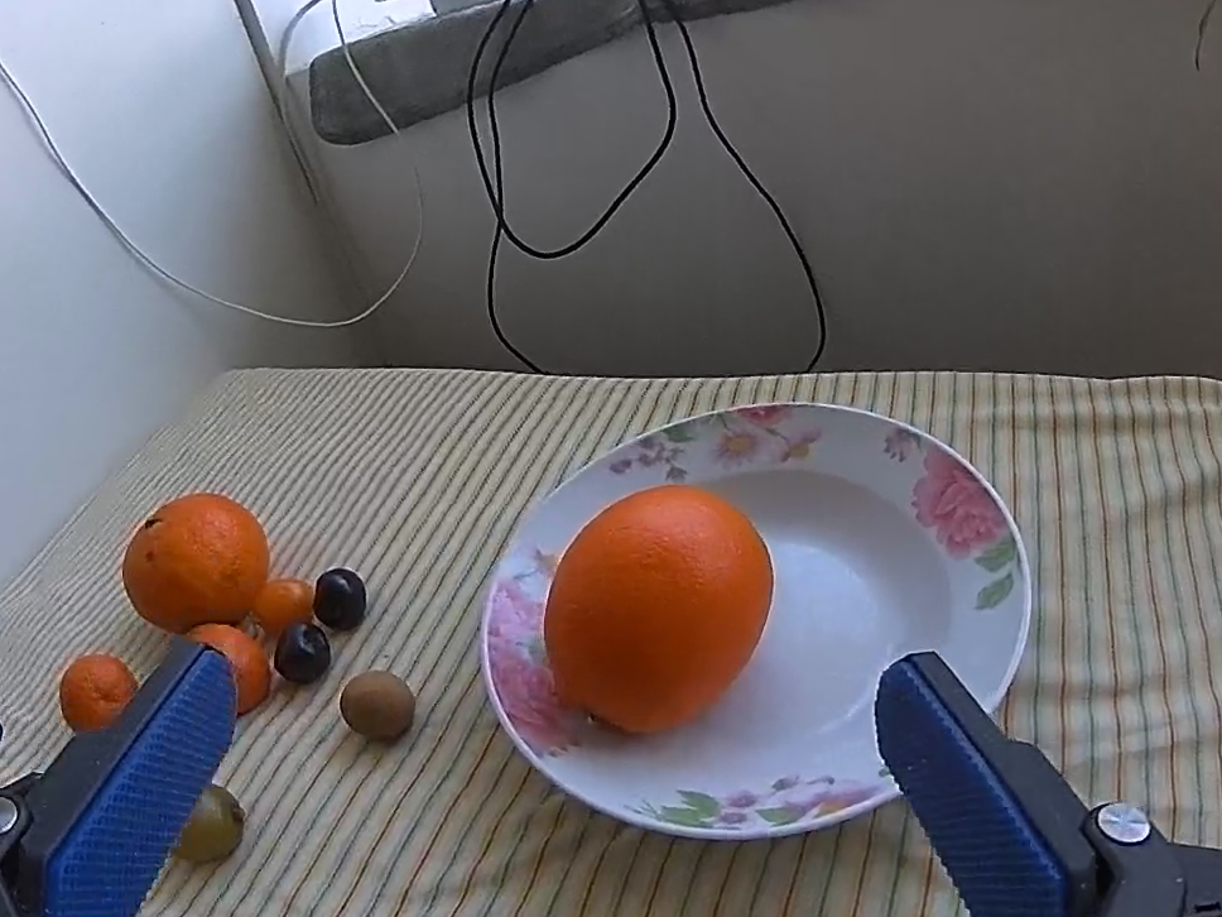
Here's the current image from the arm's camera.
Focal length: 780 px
If one sentence says the flowered plate at (893, 543) is not left of centre and another says the flowered plate at (893, 543) is not right of centre, which sentence is wrong, the second or the first? Answer in JSON. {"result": "the second"}
Is it a mistake to try to cover the flowered plate at (893, 543) with a cloth cut exactly to the outline of the orange at (660, 595)? Answer in JSON. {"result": "yes"}
If the left arm grips the flowered plate at (893, 543) across its width and the right arm grips the orange at (660, 595) the same way, which arm's gripper is open narrower, left arm or right arm? Answer in JSON. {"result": "right arm"}
